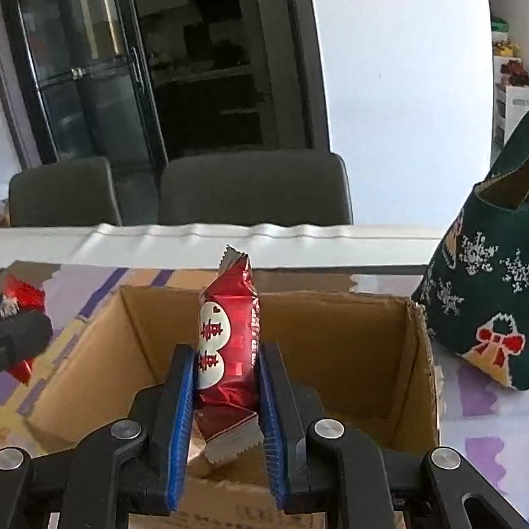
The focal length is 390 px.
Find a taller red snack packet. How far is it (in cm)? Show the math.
Position in the image: (227, 315)
Endpoints: (197, 355), (257, 355)
Size in pixels = 257 - 197 = 60 px
Physical size ≈ 1.7 cm
Distance from the camera = focal length · physical size / size in pixels = 390 · 1.7 / 60 = 11.1 cm
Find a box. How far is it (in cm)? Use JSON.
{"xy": [362, 349], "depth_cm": 27.2}
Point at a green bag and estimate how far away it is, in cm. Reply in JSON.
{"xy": [495, 286], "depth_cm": 27.8}
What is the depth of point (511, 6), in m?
2.315
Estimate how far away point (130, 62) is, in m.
1.465
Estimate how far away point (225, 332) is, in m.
0.112
